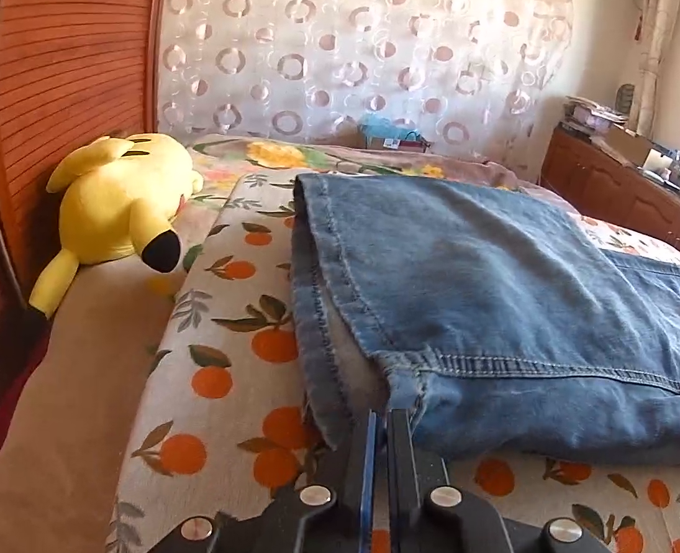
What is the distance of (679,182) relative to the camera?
1277 mm

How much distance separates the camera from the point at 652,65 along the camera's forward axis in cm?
133.4

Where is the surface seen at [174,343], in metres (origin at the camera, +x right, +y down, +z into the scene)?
(-0.088, 0.033, 0.188)

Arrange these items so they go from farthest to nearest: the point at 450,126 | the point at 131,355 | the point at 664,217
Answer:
the point at 450,126 > the point at 664,217 > the point at 131,355

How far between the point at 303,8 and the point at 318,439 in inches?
77.50

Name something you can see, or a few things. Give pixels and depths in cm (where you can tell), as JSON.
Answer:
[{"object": "folded blue denim pants", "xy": [491, 309], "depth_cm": 17.7}, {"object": "ribbed red-brown wooden headboard", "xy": [50, 67]}]

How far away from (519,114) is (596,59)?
681 mm

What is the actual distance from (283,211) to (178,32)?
1856 millimetres

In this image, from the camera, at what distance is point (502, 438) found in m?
0.132

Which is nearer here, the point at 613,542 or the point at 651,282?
the point at 613,542

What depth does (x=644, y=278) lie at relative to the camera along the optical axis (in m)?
0.313

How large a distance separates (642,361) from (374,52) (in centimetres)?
194.1

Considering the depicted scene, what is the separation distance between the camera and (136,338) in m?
0.453

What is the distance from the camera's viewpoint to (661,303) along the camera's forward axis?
28.3 cm

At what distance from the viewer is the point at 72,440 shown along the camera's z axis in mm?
331

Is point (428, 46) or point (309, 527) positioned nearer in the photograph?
point (309, 527)

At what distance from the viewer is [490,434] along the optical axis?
13.2 centimetres

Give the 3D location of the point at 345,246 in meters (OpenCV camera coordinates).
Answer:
(0.003, -0.017, 0.215)
